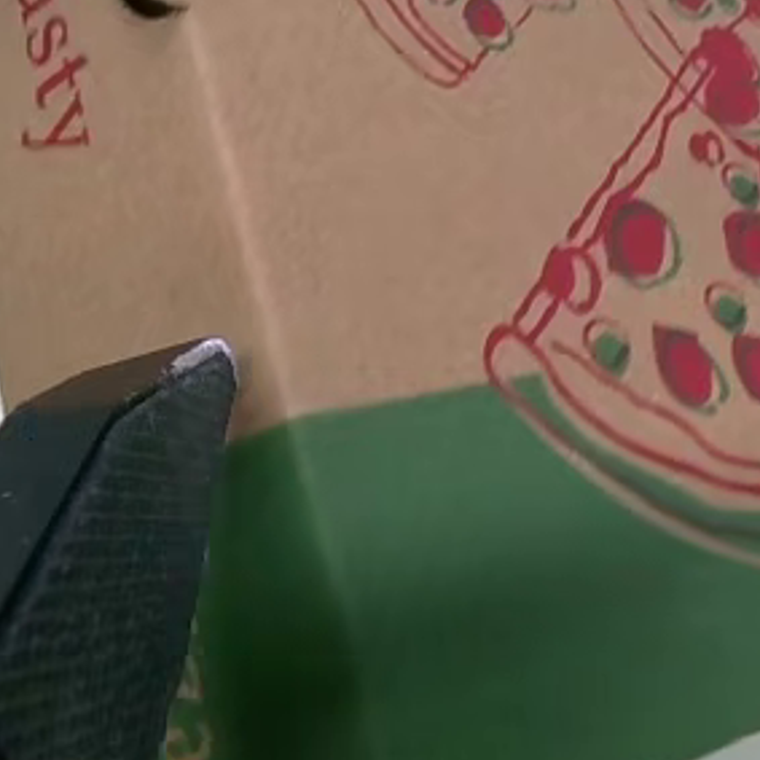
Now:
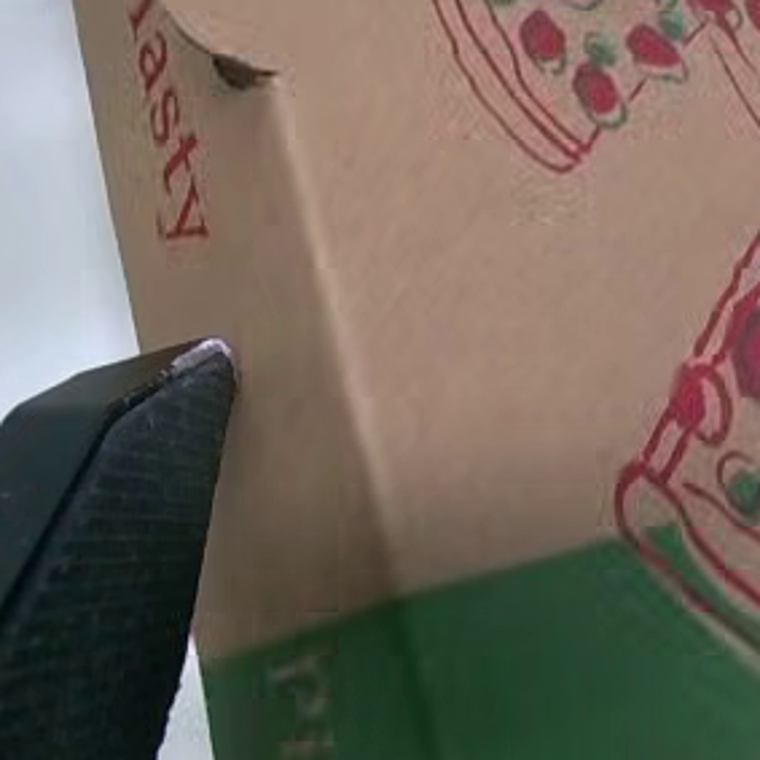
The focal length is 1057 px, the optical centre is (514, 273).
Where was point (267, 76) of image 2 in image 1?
[181, 9]
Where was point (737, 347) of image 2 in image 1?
[609, 232]
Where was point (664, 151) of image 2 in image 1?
[547, 68]
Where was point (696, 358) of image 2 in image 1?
[569, 241]
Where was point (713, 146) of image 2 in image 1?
[595, 63]
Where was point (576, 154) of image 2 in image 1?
[463, 71]
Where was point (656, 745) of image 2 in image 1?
[514, 547]
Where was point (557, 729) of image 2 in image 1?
[424, 529]
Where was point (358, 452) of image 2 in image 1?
[255, 308]
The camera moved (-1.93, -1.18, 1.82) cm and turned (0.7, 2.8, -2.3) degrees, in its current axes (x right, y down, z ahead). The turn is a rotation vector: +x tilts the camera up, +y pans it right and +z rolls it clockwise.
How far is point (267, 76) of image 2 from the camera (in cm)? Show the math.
Match in image 1: (181, 9)
Lens distortion: small
With the camera's turn undone = (181, 9) rotated by (-0.7, -2.8, 2.3) degrees = (135, 4)
Shift in x = 135 − 267 = -132 px
Pixels from centre = 135 − 514 = -379 px
Depth = (focal length × move right − pixels from centre × move ahead) / shift = (1057 × (-1.93) − (-379) × 1.82) / (-132) = (-2040.01 − (-689.78)) / (-132) = -1350.23 / (-132) = 10.2 cm
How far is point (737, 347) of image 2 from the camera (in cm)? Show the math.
Match in image 1: (609, 232)
Lens distortion: small
With the camera's turn undone = (609, 232) rotated by (-0.7, -2.8, 2.3) degrees = (558, 248)
Shift in x = 558 − 737 = -179 px
Pixels from centre = 558 − 514 = 44 px
Depth = (focal length × move right − pixels from centre × move ahead) / shift = (1057 × (-1.93) − 44 × 1.82) / (-179) = (-2040.01 − 80.08) / (-179) = -2120.09 / (-179) = 11.8 cm
